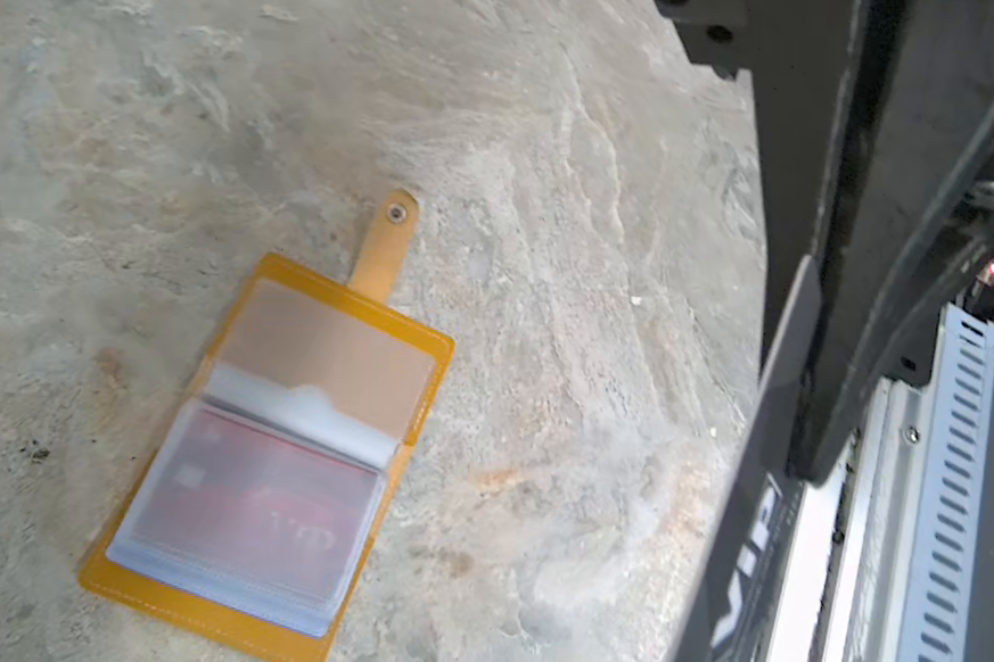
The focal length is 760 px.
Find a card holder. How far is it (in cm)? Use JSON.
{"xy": [147, 580], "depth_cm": 31.9}
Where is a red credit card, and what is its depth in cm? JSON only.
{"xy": [264, 509], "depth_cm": 33.6}
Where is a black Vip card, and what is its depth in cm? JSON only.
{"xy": [728, 604], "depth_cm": 12.2}
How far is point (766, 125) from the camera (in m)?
0.13
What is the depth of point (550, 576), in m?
0.38
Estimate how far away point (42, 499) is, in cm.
32.6
